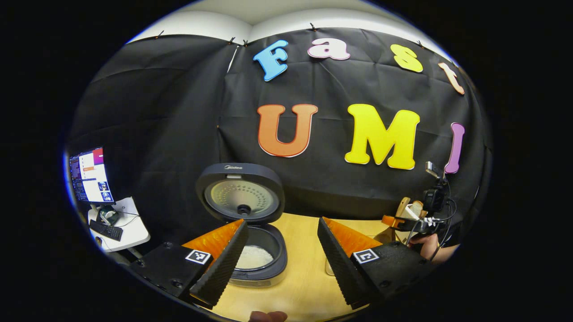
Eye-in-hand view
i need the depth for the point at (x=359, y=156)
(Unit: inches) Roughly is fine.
About 21 in
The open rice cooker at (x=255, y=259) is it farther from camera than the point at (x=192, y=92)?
Nope
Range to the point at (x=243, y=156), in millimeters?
About 746 mm
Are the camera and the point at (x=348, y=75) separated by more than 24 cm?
Yep
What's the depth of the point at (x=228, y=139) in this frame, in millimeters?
About 755 mm
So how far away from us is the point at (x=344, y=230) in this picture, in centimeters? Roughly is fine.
About 11 cm
